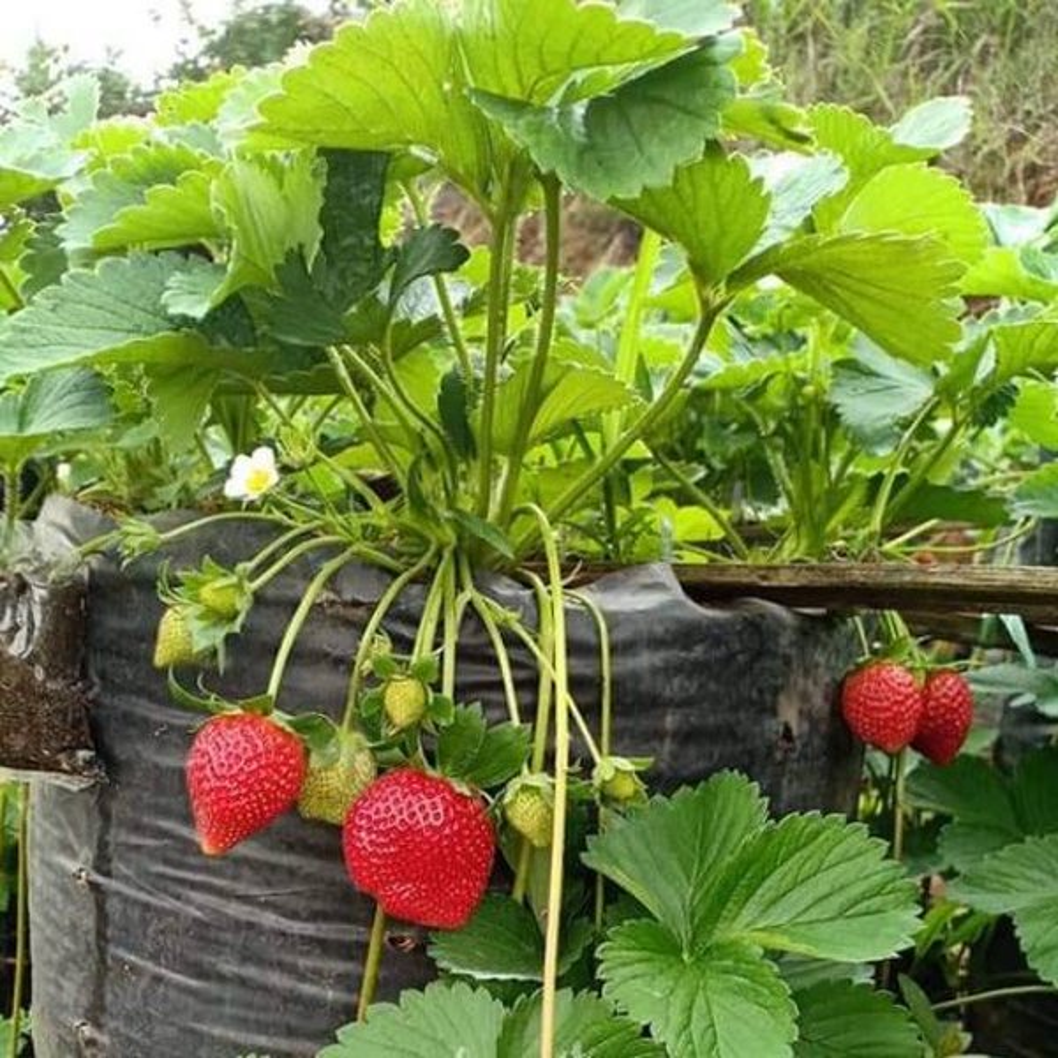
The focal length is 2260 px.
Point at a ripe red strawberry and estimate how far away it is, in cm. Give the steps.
Location: (420, 849)
Endpoints: (371, 785), (471, 914)
Size in the image = sqrt((471 - 371)**2 + (914 - 785)**2) = 163 px
Real size ~ 4.0 cm
Distance = focal length * real size / size in the image = 2260 * 4.0 / 163 = 55.5 cm
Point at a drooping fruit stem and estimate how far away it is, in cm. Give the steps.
Location: (540, 716)
Endpoints: (522, 900), (543, 586)
Size in the image = sqrt((543 - 522)**2 + (900 - 586)**2) = 315 px
Real size ~ 8.1 cm
Distance = focal length * real size / size in the image = 2260 * 8.1 / 315 = 58.1 cm
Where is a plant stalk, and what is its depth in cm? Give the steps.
Location: (563, 792)
Endpoints: (542, 512), (552, 1057)
Size in the image = sqrt((552 - 542)**2 + (1057 - 512)**2) = 545 px
Real size ~ 12.6 cm
Distance = focal length * real size / size in the image = 2260 * 12.6 / 545 = 52.2 cm
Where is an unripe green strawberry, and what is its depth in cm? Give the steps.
Location: (337, 783)
Endpoints: (307, 819), (367, 746)
Size in the image = sqrt((367 - 307)**2 + (819 - 746)**2) = 94 px
Real size ~ 2.3 cm
Distance = focal length * real size / size in the image = 2260 * 2.3 / 94 = 55.3 cm
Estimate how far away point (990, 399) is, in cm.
72.2
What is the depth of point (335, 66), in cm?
53.3
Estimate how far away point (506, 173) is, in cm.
57.5
